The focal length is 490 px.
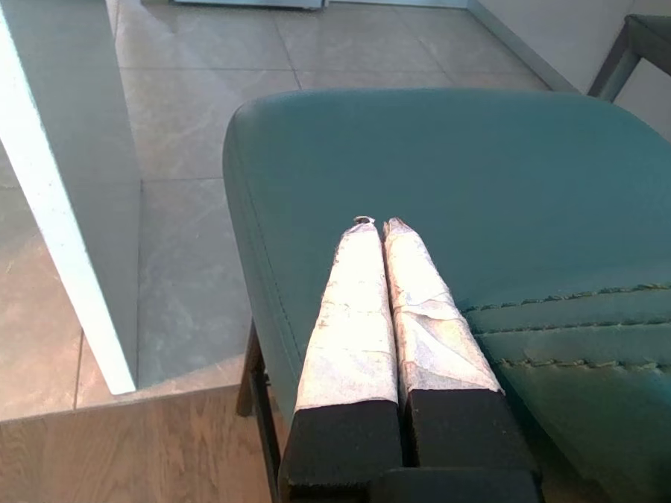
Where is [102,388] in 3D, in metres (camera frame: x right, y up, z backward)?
(-0.421, -0.249, -0.864)

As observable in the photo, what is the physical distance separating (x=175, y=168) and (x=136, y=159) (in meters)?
0.121

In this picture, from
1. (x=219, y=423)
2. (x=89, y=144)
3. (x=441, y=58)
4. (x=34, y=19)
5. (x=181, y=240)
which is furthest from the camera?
(x=441, y=58)

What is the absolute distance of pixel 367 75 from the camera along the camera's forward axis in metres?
1.810

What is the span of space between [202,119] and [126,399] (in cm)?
90.7

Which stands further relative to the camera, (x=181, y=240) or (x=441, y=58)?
(x=441, y=58)

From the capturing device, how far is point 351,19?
7.074 feet

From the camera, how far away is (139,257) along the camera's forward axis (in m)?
1.076

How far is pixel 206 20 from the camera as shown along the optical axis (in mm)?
1949

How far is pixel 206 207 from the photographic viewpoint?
3.976 feet

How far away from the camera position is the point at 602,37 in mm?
1599

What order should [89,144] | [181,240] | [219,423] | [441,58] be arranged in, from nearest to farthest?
[89,144]
[219,423]
[181,240]
[441,58]

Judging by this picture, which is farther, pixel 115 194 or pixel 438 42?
pixel 438 42

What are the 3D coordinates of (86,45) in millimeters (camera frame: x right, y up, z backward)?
(-374, 310, -729)

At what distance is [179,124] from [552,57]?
4.621ft

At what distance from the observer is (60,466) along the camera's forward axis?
2.509 feet

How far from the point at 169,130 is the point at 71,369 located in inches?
30.83

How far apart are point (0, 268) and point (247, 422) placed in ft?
2.075

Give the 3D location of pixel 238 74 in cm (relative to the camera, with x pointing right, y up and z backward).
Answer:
(-33.5, 61.7, -169.2)

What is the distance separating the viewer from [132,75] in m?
1.595

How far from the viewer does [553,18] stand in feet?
5.932

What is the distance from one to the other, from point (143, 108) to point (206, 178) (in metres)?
0.384
